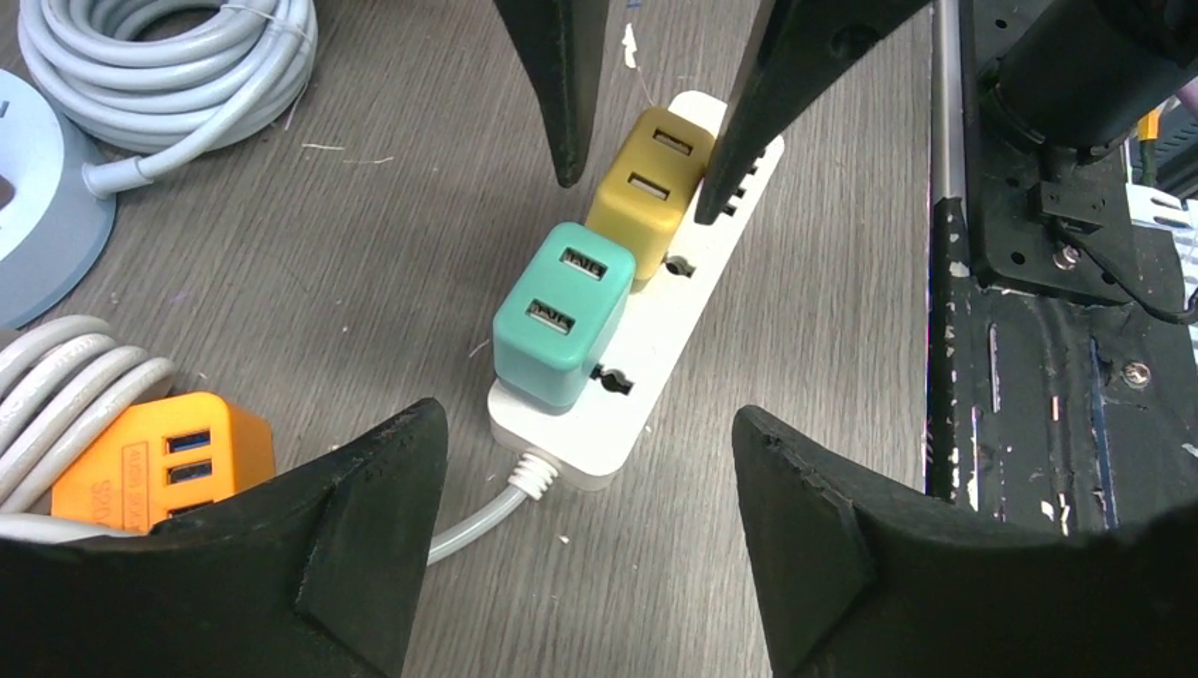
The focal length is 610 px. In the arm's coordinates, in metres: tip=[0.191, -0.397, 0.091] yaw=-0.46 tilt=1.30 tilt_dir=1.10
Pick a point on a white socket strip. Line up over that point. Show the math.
White socket strip: at (584, 438)
Going straight down, the gripper lands at: (581, 456)
Offset right in the picture ≈ 0.001 m
Offset up in the picture ≈ 0.005 m
Picture right, in the arm's axes = (cos(yaw), sin(yaw)) = (cos(-0.46), sin(-0.46)) = (0.896, -0.444)
Picture up, in the arm's axes = (-sin(yaw), cos(yaw)) = (0.444, 0.896)
Move = offset right × picture right + offset up × picture up = 0.001 × (0.896, -0.444) + 0.005 × (0.444, 0.896) = (0.003, 0.004) m
New position = tip + move = (0.191, -0.397) + (0.003, 0.004) = (0.194, -0.393) m
Length of the move = √(0.003² + 0.004²) = 0.005 m
Lined up already (within 0.02 m)? 0.005 < 0.02, so yes
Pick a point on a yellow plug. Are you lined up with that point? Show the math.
Yellow plug: at (650, 182)
Going straight down, the gripper lands at: (581, 456)
Offset right in the picture ≈ 0.017 m
Offset up in the picture ≈ 0.065 m
Picture right, in the arm's axes = (cos(yaw), sin(yaw)) = (cos(-0.46), sin(-0.46)) = (0.896, -0.444)
Picture up, in the arm's axes = (-sin(yaw), cos(yaw)) = (0.444, 0.896)
Move = offset right × picture right + offset up × picture up = 0.017 × (0.896, -0.444) + 0.065 × (0.444, 0.896) = (0.044, 0.051) m
New position = tip + move = (0.191, -0.397) + (0.044, 0.051) = (0.235, -0.346) m
Length of the move = √(0.044² + 0.051²) = 0.067 m
Lined up (within 0.02 m)? 0.067 ≥ 0.02, so no
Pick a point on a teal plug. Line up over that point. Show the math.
Teal plug: at (560, 314)
Going straight down, the gripper lands at: (581, 456)
Offset right in the picture ≈ -0.007 m
Offset up in the picture ≈ 0.026 m
Picture right, in the arm's axes = (cos(yaw), sin(yaw)) = (cos(-0.46), sin(-0.46)) = (0.896, -0.444)
Picture up, in the arm's axes = (-sin(yaw), cos(yaw)) = (0.444, 0.896)
Move = offset right × picture right + offset up × picture up = -0.007 × (0.896, -0.444) + 0.026 × (0.444, 0.896) = (0.005, 0.026) m
New position = tip + move = (0.191, -0.397) + (0.005, 0.026) = (0.196, -0.371) m
Length of the move = √(0.005² + 0.026²) = 0.026 m
Lined up already (within 0.02 m)? 0.026 ≥ 0.02, so no
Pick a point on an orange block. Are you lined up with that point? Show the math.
Orange block: at (181, 452)
Going straight down, the gripper lands at: (581, 456)
Offset right in the picture ≈ -0.119 m
Offset up in the picture ≈ -0.002 m
Picture right, in the arm's axes = (cos(yaw), sin(yaw)) = (cos(-0.46), sin(-0.46)) = (0.896, -0.444)
Picture up, in the arm's axes = (-sin(yaw), cos(yaw)) = (0.444, 0.896)
Move = offset right × picture right + offset up × picture up = -0.119 × (0.896, -0.444) + (-0.002) × (0.444, 0.896) = (-0.108, 0.051) m
New position = tip + move = (0.191, -0.397) + (-0.108, 0.051) = (0.083, -0.346) m
Length of the move = √((-0.108)² + 0.051²) = 0.119 m
Lined up (within 0.02 m)? 0.119 ≥ 0.02, so no
